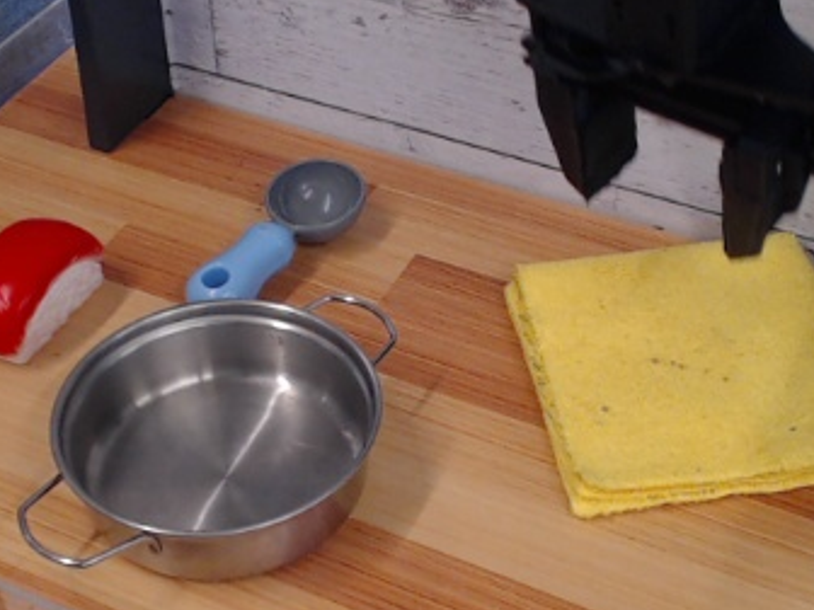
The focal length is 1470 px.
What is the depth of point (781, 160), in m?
0.388
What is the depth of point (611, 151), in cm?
45.4
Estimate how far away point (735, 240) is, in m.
0.420
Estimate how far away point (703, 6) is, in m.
0.371
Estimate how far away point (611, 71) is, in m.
0.417
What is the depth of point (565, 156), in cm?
44.7
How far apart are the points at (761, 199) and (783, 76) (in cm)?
3.5
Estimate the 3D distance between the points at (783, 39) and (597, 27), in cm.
5.0
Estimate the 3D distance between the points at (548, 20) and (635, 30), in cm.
4.6
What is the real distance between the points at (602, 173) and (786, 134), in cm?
8.1
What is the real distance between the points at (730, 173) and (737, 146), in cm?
0.9
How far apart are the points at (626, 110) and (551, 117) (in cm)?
2.8
